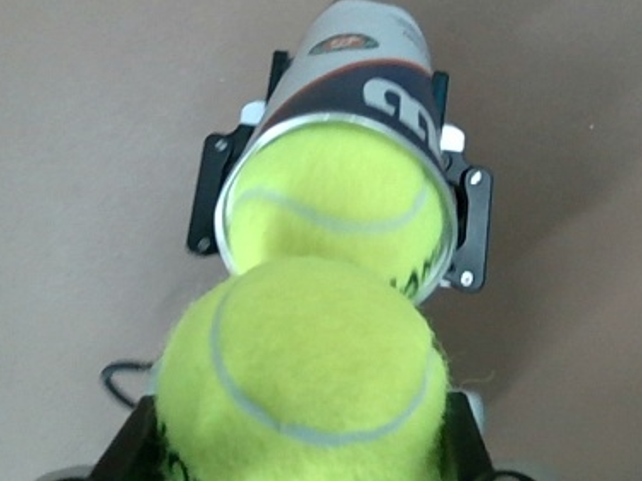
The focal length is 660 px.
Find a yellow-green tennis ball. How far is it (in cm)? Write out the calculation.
Pixel: (303, 377)
Edges: (155, 402), (439, 430)
Apparent span = sqrt((439 - 155)^2 + (430 - 402)^2) = 285 px
Real span ≈ 5.8 cm
Distance = focal length * real span / apparent span = 660 * 5.8 / 285 = 13.4 cm
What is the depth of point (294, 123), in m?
0.181
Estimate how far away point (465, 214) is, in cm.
30.4
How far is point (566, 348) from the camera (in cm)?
47.0
